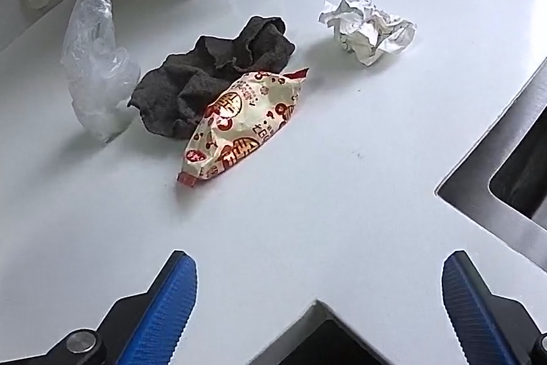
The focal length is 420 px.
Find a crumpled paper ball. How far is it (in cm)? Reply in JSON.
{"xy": [368, 26], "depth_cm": 30.8}
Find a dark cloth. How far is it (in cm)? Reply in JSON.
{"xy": [210, 77], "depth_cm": 32.0}
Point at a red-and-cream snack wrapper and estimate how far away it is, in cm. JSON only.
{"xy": [243, 124], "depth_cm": 28.3}
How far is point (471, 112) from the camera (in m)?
0.278
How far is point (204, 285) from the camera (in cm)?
23.8
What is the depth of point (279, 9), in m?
0.407
